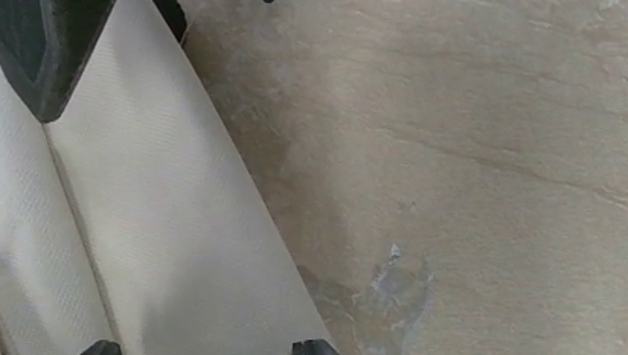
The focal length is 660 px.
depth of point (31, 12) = 107 mm.
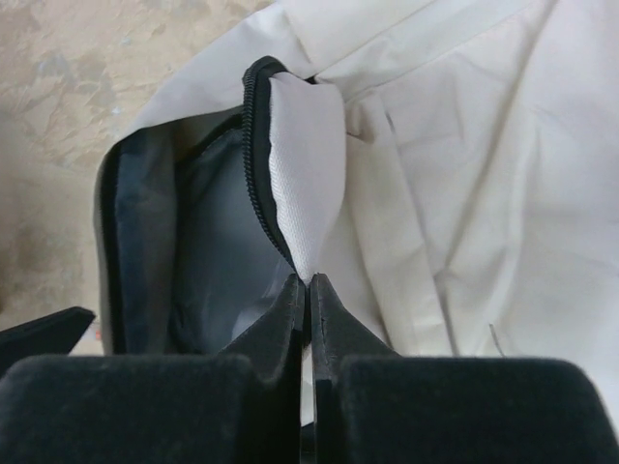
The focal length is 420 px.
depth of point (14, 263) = 384 mm.
